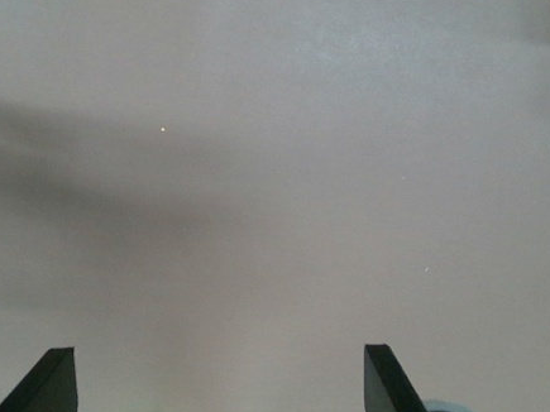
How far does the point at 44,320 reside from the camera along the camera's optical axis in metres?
0.69

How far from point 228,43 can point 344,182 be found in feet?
0.75

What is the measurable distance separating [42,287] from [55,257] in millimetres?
51

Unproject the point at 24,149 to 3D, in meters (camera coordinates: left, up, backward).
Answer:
(0.327, 0.073, -0.620)

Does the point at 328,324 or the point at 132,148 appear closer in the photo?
the point at 132,148

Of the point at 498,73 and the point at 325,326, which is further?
the point at 325,326

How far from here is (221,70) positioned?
594 mm

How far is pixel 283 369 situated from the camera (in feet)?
2.31

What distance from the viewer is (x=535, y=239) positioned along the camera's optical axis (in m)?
0.65

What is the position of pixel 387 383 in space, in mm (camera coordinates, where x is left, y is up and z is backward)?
(-29, -46, -130)

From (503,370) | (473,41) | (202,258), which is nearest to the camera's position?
(473,41)

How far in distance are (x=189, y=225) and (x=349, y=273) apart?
223mm

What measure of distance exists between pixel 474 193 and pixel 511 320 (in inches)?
7.39

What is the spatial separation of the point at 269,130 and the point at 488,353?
43.0 centimetres

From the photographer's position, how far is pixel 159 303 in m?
0.68

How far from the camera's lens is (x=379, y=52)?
1.932 feet

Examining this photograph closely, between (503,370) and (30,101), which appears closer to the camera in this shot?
(30,101)

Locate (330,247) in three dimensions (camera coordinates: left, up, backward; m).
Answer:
(-0.073, -0.054, -0.656)

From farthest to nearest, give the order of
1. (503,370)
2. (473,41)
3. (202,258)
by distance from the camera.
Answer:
(503,370) > (202,258) > (473,41)

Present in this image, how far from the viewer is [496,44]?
587 millimetres

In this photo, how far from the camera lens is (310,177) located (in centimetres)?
63.0

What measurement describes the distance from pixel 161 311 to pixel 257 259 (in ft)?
0.51

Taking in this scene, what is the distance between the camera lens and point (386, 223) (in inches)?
25.45
